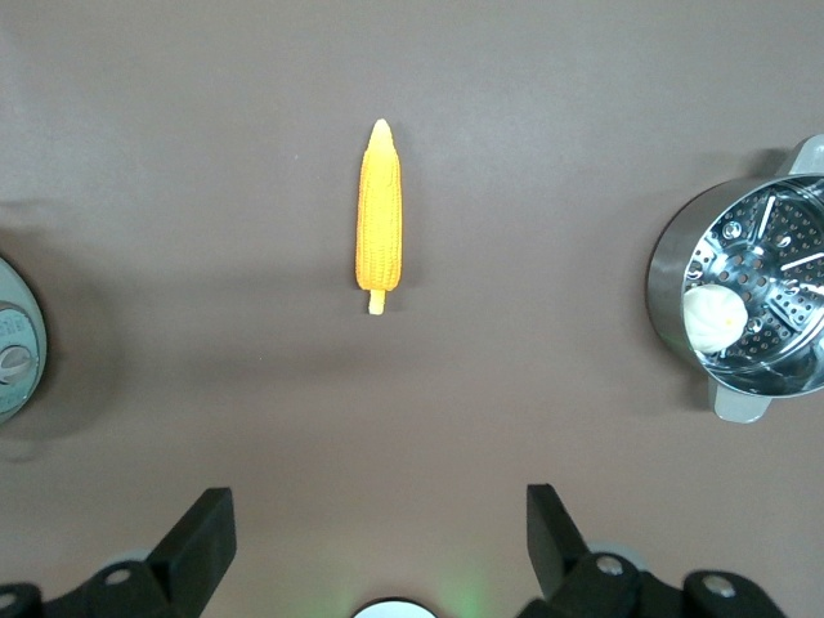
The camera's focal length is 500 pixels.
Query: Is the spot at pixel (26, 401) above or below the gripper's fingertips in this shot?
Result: above
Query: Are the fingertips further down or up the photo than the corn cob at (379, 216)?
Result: down
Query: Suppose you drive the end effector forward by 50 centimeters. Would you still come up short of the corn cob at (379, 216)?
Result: no
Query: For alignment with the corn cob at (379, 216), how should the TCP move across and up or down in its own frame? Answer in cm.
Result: left: 2.3; up: 11.6
